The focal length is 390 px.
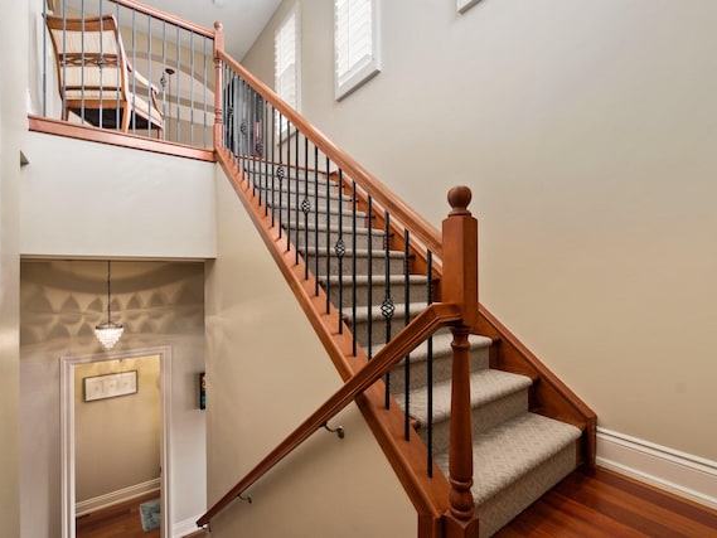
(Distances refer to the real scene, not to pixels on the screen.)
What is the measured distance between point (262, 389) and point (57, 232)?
1.56 m

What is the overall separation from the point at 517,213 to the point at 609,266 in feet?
1.72

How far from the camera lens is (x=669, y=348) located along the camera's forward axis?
1.60 m

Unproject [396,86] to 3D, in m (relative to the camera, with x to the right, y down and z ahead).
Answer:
(0.28, -1.35, 2.89)

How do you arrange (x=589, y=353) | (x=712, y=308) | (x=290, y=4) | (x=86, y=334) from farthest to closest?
(x=290, y=4) → (x=86, y=334) → (x=589, y=353) → (x=712, y=308)

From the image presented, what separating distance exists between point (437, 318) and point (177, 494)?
424cm

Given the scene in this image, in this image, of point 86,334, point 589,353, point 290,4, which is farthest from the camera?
point 290,4

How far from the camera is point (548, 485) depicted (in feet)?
5.32

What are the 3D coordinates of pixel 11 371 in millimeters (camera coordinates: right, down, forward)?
(-1583, 466, 1767)

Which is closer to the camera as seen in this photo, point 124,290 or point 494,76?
point 494,76

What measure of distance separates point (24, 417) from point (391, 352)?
3750mm

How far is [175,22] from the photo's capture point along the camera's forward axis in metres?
2.81

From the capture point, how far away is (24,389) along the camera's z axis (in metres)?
3.29

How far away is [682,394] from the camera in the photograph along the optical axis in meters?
1.58

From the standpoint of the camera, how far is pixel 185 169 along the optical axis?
2784mm

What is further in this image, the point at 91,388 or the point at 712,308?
the point at 91,388

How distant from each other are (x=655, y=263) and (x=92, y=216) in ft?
9.91

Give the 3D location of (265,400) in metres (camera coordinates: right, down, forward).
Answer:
(-0.53, 0.74, 2.20)

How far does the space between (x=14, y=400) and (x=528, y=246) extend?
263 centimetres

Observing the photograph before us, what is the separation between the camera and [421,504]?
3.96 ft

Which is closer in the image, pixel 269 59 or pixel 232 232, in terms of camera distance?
pixel 232 232

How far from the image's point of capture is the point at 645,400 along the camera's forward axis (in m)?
1.68

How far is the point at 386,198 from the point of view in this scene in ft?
4.49
